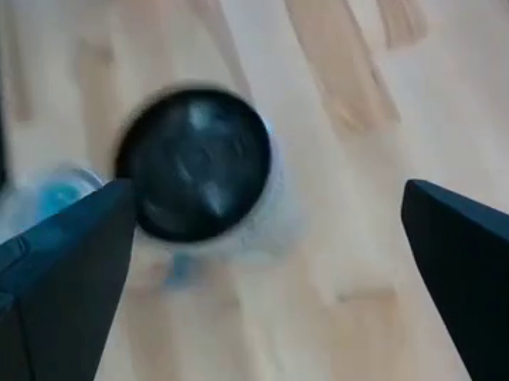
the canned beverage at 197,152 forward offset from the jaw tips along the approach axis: 1.8 in
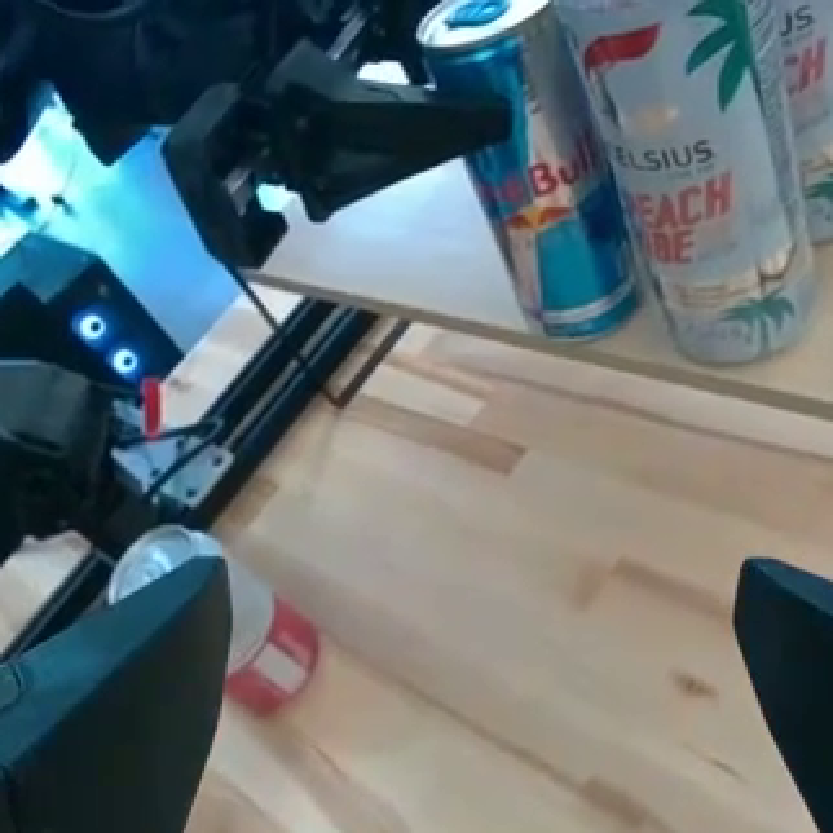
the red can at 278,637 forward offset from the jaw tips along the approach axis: 12.4 in
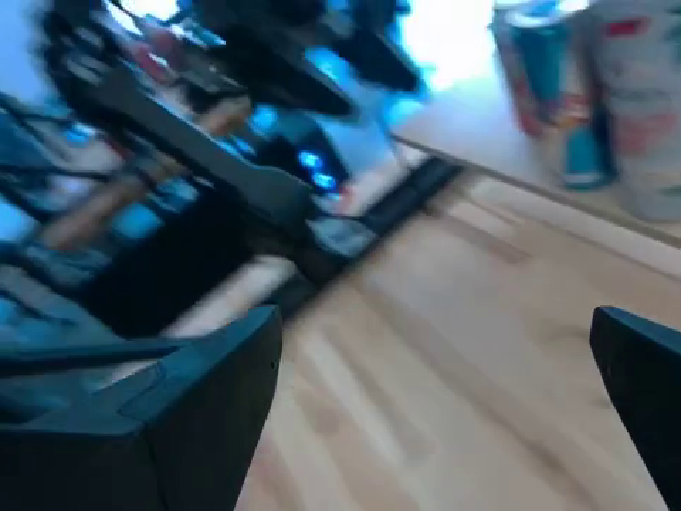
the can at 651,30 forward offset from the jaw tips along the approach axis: 5.7 in
